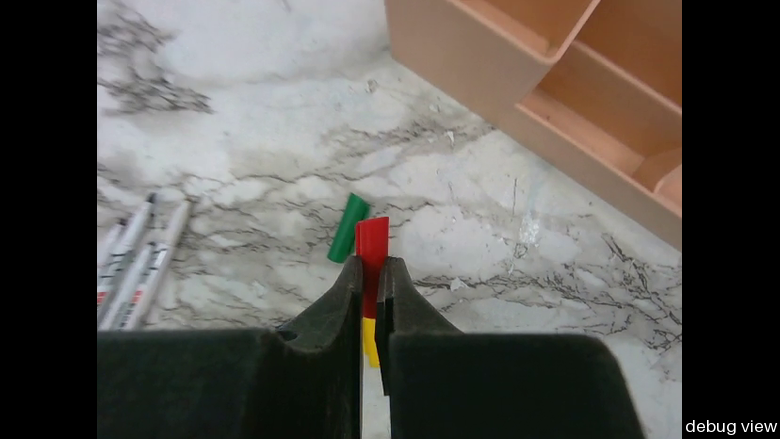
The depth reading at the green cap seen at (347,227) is 219 mm.
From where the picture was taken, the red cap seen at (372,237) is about 145 mm away.
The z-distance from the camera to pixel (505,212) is 224 mm.
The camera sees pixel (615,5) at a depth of 170 mm.
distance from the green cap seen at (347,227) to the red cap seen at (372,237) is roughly 76 mm
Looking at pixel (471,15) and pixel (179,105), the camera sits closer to pixel (471,15).
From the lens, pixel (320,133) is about 231 mm away.
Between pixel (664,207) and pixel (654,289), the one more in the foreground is pixel (664,207).
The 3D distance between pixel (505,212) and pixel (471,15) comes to 118 mm.
